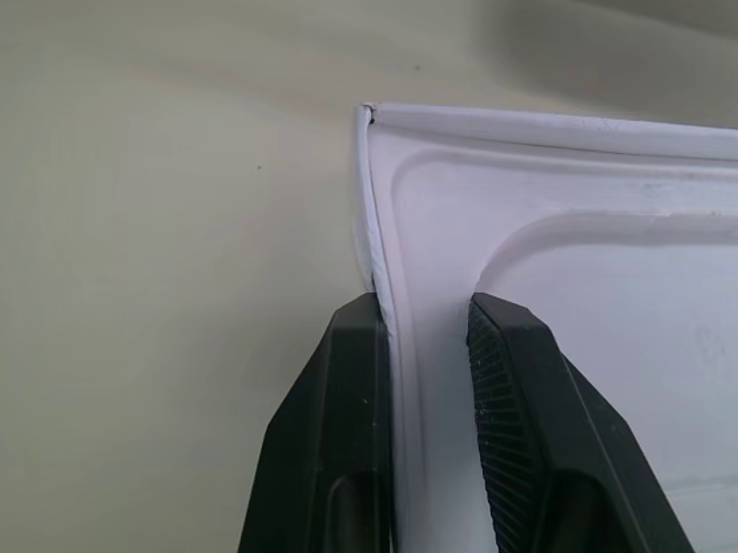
point-to-point distance the white box at (x=571, y=126)–pixel (x=648, y=318): 4.4 centimetres.
direct distance pixel (x=654, y=329)–pixel (x=700, y=431): 2.2 centimetres.
the white box at (x=571, y=126) distance from lens: 11.0 centimetres.
sensor-to-pixel (x=700, y=431) distance: 10.3 centimetres.
point-to-point distance pixel (x=436, y=39)–pixel (x=592, y=306): 8.0 centimetres.
camera-to-pixel (x=463, y=209) distance: 10.7 centimetres.
pixel (x=436, y=39) depth estimate: 13.7 centimetres.
